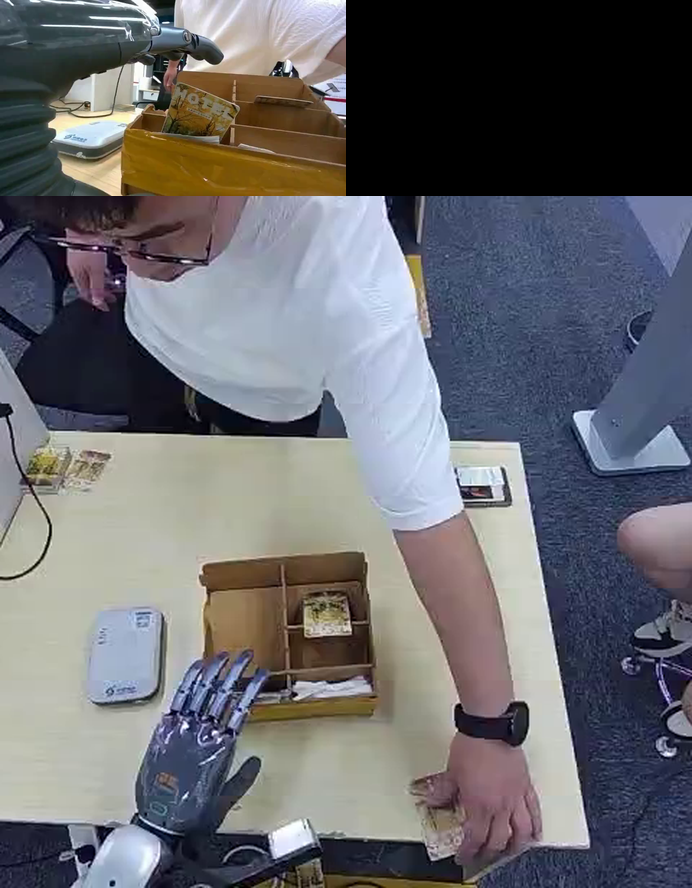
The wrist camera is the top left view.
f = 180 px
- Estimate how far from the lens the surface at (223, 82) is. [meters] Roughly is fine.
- It's about 0.27 meters away.
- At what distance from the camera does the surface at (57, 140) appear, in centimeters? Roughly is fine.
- 26 centimeters, roughly.
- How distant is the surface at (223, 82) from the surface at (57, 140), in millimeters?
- Roughly 261 millimeters.
